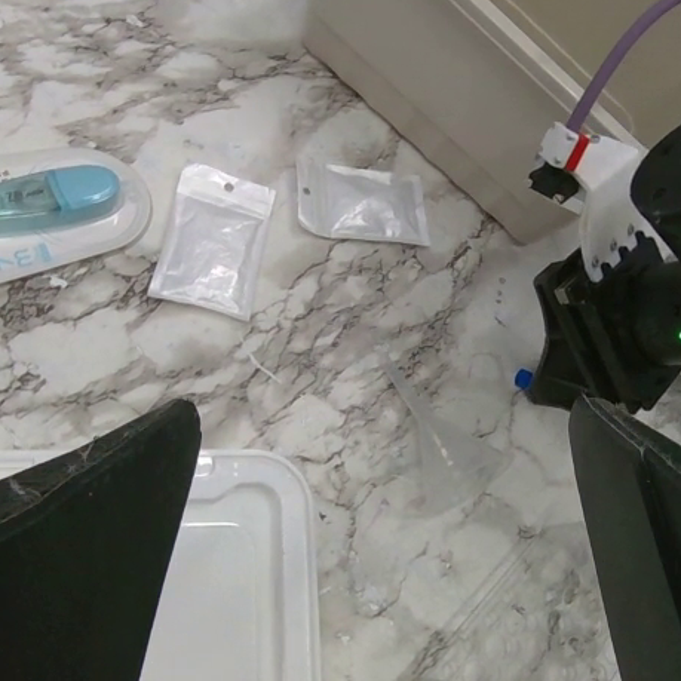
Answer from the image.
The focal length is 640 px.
<question>To bring the white lid at <235, 632> and the gripper together by moving only the white lid at <235, 632>, which way should it go in the camera view: left or right?</question>
<answer>right</answer>
<question>Trimming one side off the image so that the part of the beige bin at <471, 64> is cut out, which side goes, the right or left?</question>
<answer>right</answer>
<question>If the gripper shifted slightly right, as seen from its camera, would its distance to the white lid at <235, 632> become larger or smaller?</question>
<answer>larger</answer>
